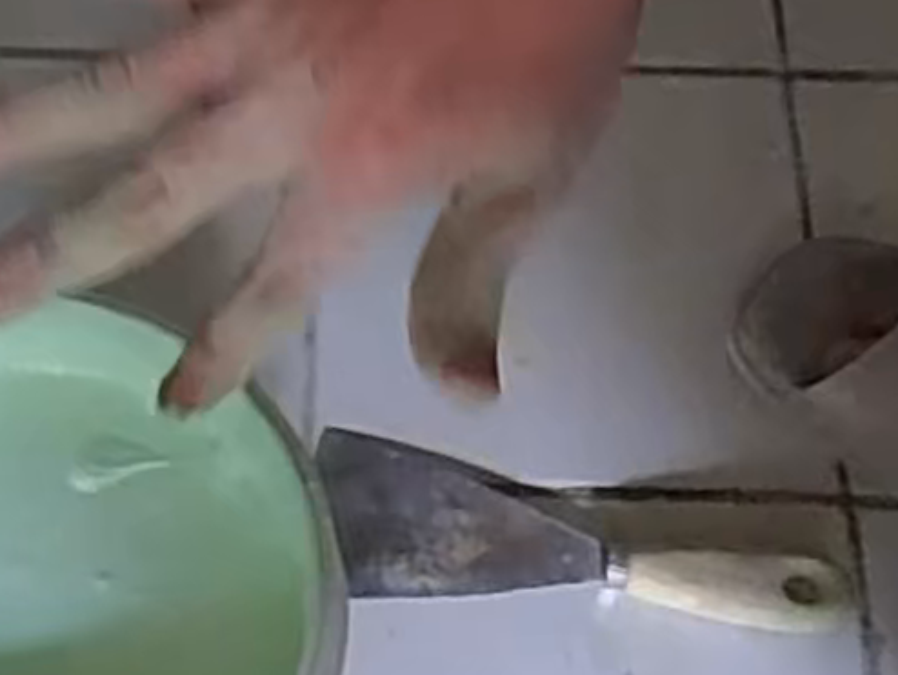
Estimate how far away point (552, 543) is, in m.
0.529
